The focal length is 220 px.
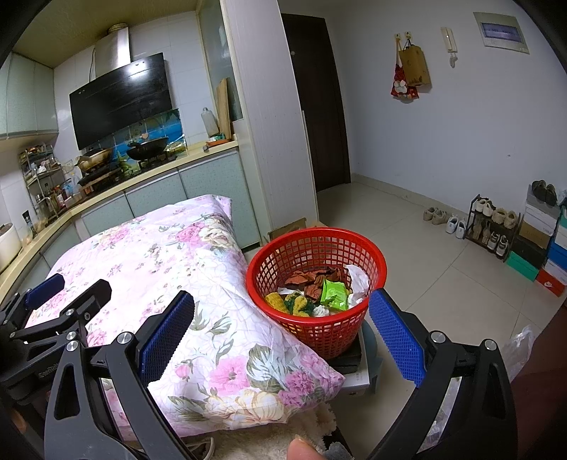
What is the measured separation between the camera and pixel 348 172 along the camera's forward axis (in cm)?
243.0

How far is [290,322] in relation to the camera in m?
0.24

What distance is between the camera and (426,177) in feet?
5.14

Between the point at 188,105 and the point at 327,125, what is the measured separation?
4.610 ft

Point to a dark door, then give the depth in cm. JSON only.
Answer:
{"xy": [315, 106], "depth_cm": 194.2}

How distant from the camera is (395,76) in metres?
1.26

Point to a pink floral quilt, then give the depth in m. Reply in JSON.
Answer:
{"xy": [170, 283], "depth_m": 0.298}

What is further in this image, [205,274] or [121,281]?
[121,281]

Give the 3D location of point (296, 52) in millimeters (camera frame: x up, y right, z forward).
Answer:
(1772, 150, 1603)

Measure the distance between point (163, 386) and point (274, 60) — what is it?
124.4 cm

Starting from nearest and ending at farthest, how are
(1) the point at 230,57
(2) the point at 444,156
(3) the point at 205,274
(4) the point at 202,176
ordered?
(3) the point at 205,274, (1) the point at 230,57, (4) the point at 202,176, (2) the point at 444,156

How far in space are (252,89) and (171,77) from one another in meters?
0.99

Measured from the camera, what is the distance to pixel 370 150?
2.04m

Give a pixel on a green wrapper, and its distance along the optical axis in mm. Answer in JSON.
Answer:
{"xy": [333, 294], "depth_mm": 324}

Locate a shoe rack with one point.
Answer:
(493, 226)

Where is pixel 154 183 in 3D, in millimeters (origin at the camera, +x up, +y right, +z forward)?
(287, -737, 1091)

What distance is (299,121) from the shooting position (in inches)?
41.39

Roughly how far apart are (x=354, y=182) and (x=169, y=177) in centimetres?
202.7

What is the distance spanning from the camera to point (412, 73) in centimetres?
108.9

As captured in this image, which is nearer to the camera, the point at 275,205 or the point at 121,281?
the point at 121,281

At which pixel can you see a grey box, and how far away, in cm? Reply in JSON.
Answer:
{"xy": [358, 379], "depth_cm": 37.5}

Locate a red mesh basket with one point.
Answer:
(319, 280)

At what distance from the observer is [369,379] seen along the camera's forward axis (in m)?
0.37
